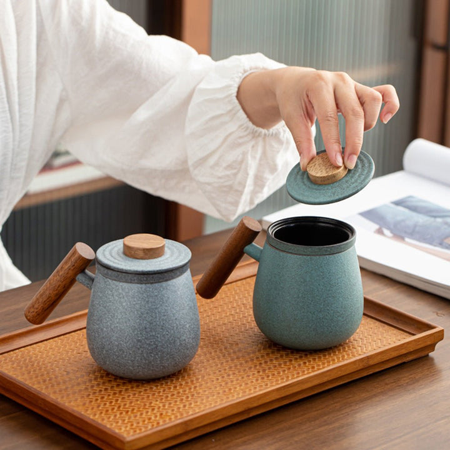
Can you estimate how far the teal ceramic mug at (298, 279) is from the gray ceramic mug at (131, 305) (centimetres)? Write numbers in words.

fifteen centimetres

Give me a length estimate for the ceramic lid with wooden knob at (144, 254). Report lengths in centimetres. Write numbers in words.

eight centimetres

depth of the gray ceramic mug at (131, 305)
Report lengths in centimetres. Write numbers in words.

ninety-three centimetres

